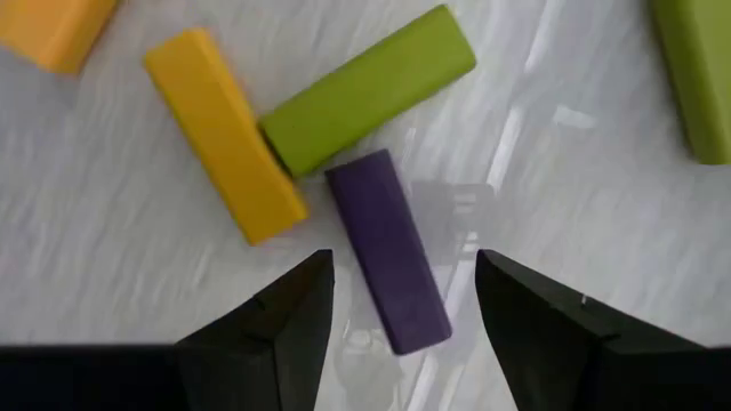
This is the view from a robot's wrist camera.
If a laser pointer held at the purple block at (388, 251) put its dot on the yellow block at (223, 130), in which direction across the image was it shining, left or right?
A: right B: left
B: left

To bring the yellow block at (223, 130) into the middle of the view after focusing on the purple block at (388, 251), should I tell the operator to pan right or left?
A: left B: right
A: left

